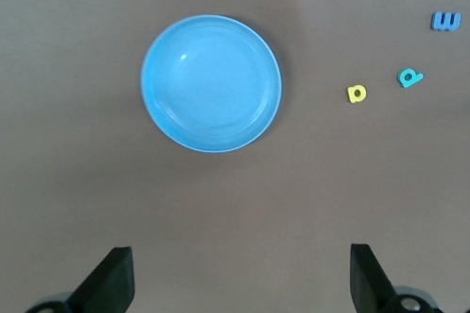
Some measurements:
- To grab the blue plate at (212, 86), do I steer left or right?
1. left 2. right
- 1. left
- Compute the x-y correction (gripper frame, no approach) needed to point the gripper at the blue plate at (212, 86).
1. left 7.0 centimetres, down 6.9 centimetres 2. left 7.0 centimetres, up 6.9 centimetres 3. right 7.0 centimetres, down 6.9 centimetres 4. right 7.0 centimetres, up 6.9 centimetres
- 2. left 7.0 centimetres, up 6.9 centimetres
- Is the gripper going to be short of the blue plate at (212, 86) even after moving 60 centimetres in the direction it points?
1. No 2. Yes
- 1. No
